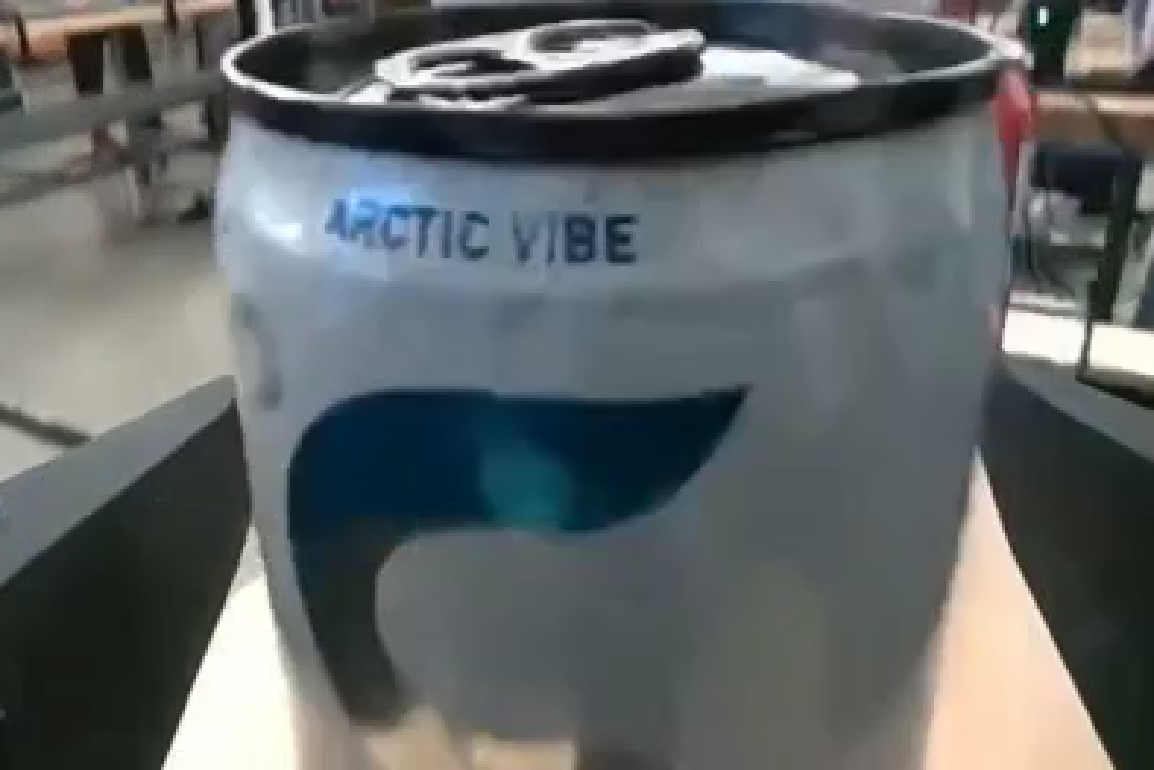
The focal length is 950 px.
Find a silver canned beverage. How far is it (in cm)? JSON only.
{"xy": [613, 221], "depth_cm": 6.3}
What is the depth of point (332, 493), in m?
0.07
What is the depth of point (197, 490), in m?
0.09
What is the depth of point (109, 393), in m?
2.35
